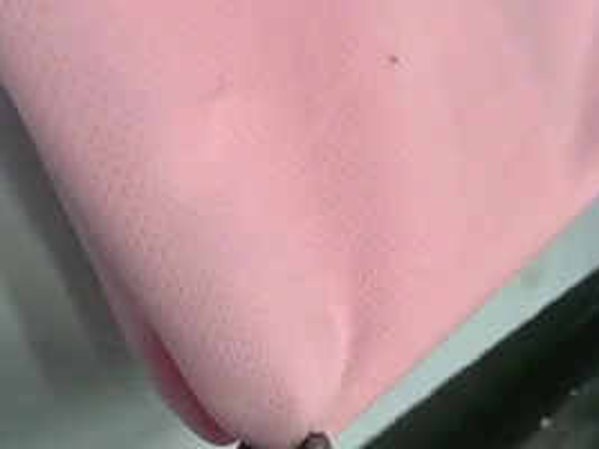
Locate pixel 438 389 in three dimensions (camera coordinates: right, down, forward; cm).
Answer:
(3.6, 4.3, 22.3)

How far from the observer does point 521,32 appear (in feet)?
0.562

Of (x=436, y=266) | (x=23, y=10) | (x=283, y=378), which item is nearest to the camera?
(x=23, y=10)

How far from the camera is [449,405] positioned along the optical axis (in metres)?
0.232

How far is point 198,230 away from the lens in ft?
0.398

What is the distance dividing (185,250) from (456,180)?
2.32 inches

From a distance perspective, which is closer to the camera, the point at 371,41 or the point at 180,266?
the point at 180,266

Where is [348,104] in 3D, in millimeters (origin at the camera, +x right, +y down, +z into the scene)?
(8, -18, 140)

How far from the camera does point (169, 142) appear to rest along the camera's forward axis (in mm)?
118

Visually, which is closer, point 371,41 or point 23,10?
point 23,10

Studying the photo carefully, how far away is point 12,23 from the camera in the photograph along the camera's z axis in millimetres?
106

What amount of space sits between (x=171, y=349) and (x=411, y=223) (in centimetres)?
4.8

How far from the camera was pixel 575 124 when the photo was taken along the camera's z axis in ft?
0.612

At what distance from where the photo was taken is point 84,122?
0.112m

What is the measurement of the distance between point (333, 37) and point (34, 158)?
0.157 feet

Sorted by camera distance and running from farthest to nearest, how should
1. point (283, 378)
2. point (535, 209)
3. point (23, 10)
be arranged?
point (535, 209) > point (283, 378) > point (23, 10)

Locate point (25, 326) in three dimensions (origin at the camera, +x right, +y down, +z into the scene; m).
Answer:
(-0.040, 0.015, 0.126)

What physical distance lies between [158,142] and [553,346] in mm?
195

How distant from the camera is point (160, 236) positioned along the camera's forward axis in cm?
11.9

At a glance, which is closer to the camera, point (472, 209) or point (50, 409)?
point (50, 409)

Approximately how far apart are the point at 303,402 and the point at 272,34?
0.054 m

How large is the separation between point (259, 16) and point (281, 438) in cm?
6.1

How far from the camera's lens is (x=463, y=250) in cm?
16.1
